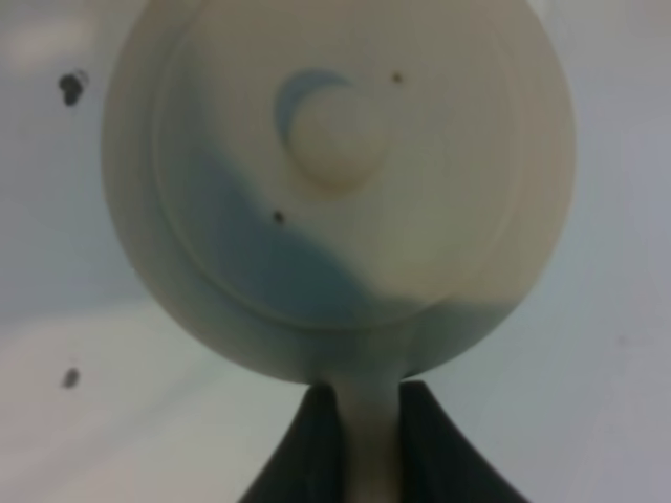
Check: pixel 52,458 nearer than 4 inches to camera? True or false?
false
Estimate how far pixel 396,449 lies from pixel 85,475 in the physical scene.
6.3 inches
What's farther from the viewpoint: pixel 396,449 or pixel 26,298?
pixel 26,298
